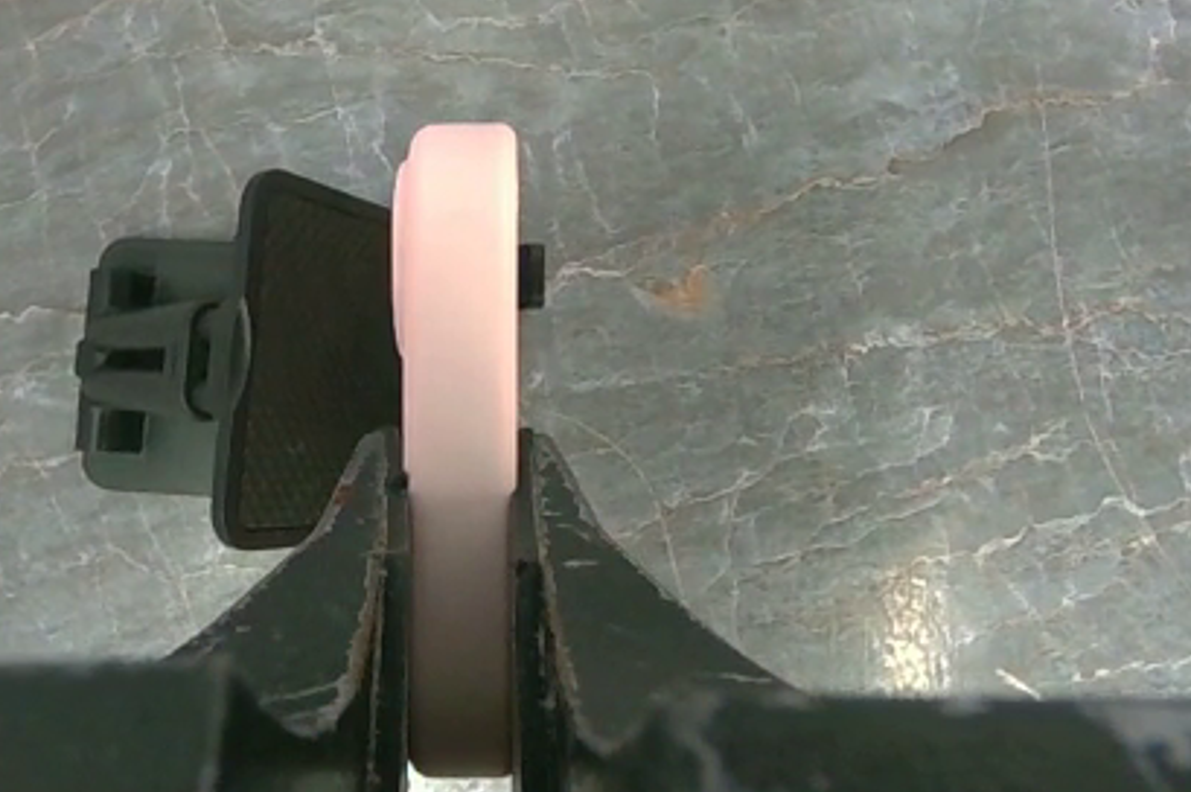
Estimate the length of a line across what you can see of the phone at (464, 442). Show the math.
Actual span ≈ 6.9 cm
Edge pixels: (464, 123), (464, 775)
Apparent span = 775 − 123 = 652 px
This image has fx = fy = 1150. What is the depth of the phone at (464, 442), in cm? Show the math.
Depth = focal length × actual span ÷ apparent span = 1150 × 6.9 ÷ 652 = 12.2 cm
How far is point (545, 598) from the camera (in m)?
0.09
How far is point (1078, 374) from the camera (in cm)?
31.3
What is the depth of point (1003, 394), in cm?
31.3
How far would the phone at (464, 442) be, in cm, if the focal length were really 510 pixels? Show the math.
Depth = focal length × actual span ÷ apparent span = 510 × 6.9 ÷ 652 = 5.4 cm
